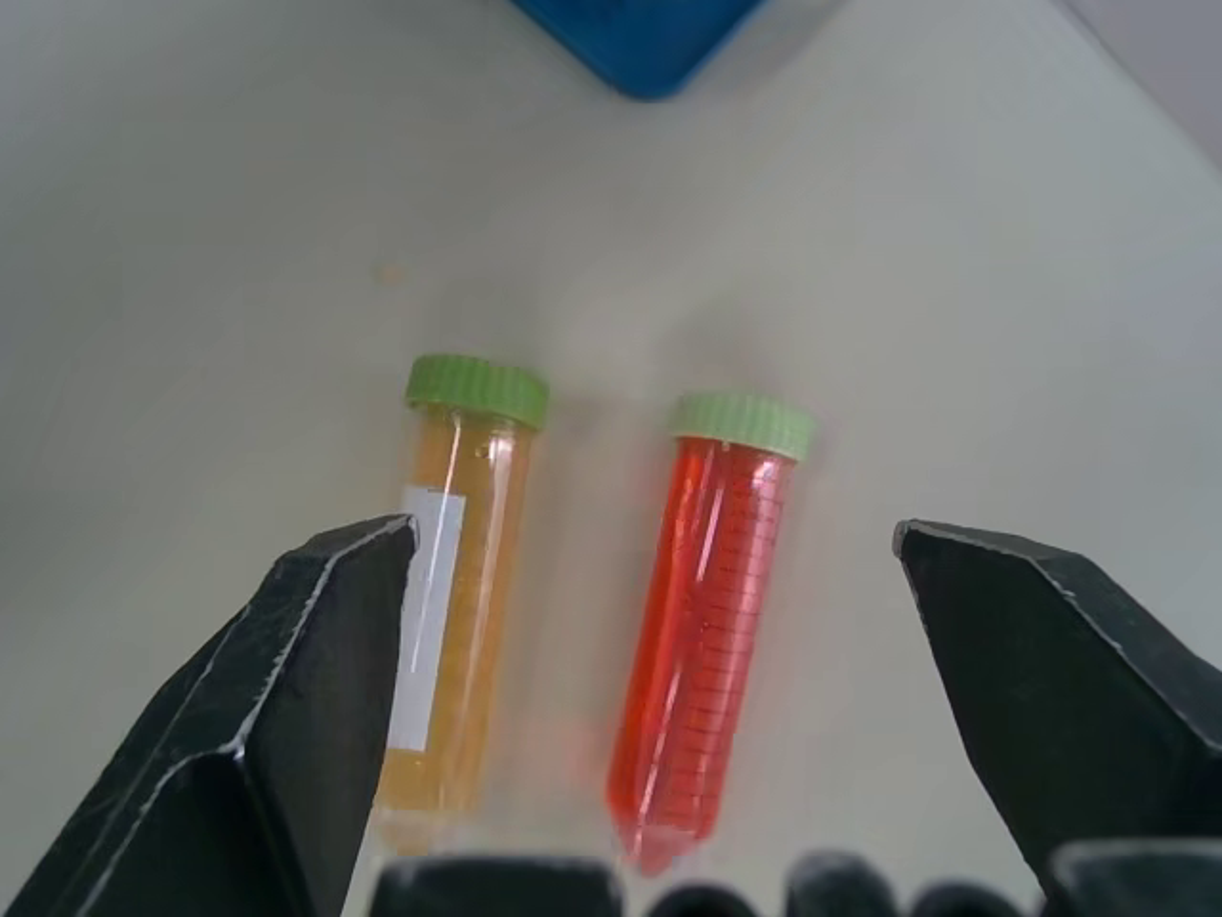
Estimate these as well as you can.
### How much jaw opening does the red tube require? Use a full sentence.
The red tube is roughly 2.9 centimeters across.

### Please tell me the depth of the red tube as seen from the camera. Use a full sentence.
The camera's distance to the red tube comes out to 18.1 centimeters.

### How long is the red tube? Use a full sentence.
Taking its longest dimension, the red tube measures about 11.9 centimeters.

